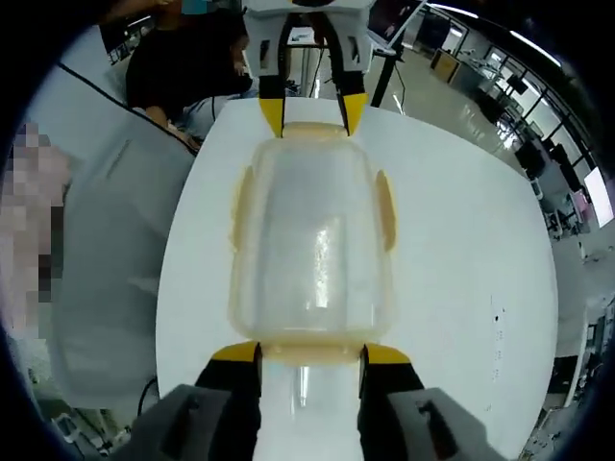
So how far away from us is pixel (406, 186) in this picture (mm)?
318mm
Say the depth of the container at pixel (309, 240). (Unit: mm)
190mm
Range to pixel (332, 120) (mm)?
361mm
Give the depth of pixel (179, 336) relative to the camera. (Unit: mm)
214mm
